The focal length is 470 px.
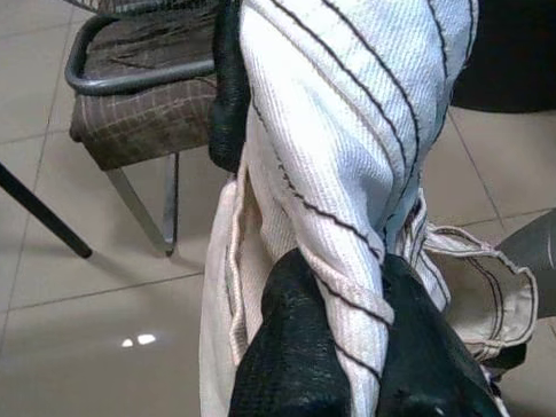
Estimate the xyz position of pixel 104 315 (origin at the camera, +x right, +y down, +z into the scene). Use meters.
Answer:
(-0.372, 0.233, 0.997)

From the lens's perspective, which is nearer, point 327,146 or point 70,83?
point 327,146

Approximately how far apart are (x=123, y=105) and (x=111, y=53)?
5.22 inches

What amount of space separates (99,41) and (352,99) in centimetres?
88.6

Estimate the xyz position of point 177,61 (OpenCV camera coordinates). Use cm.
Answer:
(-16.7, -24.3, 79.0)

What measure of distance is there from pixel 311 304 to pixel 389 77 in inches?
1.42

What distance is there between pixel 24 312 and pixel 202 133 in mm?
615

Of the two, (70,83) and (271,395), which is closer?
(271,395)

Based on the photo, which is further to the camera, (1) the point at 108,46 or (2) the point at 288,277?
(1) the point at 108,46

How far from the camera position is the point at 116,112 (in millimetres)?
752

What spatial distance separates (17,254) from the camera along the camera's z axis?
1119 millimetres

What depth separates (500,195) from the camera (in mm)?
1022

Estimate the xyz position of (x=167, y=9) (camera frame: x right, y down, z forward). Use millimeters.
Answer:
(-199, -360, 869)

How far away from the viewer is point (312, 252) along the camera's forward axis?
2.67 inches

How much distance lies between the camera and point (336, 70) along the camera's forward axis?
6.8 centimetres

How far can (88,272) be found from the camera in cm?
106.4

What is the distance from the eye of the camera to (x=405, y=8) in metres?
0.070

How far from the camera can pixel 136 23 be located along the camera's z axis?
0.860 metres

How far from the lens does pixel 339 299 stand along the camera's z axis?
0.204 feet

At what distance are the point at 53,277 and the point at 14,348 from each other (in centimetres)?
16.9
